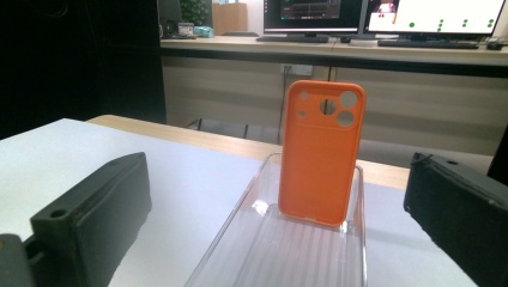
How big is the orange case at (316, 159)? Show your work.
True size ~ 15.1 cm
Edge pixels: (307, 219), (329, 83)
Size in pixels = sqrt((329 - 307)**2 + (219 - 83)**2) = 138 px
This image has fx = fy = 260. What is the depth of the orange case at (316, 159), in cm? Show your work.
Distance from the camera = focal length * true size / size in pixels = 260 * 15.1 / 138 = 28.4 cm
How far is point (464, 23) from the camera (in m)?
1.305
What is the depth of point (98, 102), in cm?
146.6
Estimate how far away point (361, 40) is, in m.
1.521
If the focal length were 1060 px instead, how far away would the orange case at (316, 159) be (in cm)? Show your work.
Distance from the camera = focal length * true size / size in pixels = 1060 * 15.1 / 138 = 116.0 cm
